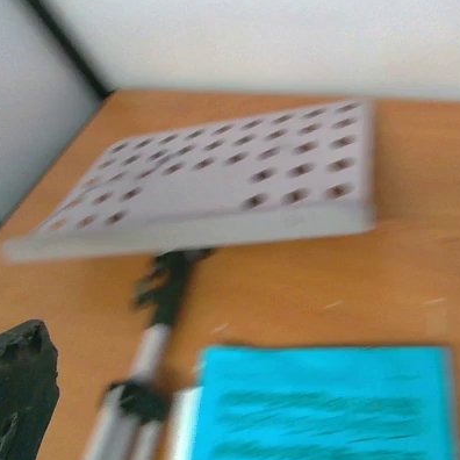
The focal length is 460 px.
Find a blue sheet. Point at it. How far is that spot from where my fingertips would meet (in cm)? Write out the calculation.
Where the fingertips would meet: pixel (277, 345), depth ~ 9.6 cm
Blue sheet: pixel (308, 408), depth ~ 36.9 cm
Forward = object depth - fingertip depth = 36.9 - 9.6 = 27.3 cm
Right of the fingertips ~ 3.0 cm
Down from the fingertips ~ 14.5 cm
Distance = sqrt(forward**2 + right**2 + down**2) = sqrt(27.3**2 + 3.0**2 + 14.5**2) = 31.1 cm
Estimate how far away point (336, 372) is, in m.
0.380
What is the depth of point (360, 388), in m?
0.365
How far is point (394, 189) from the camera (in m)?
0.484
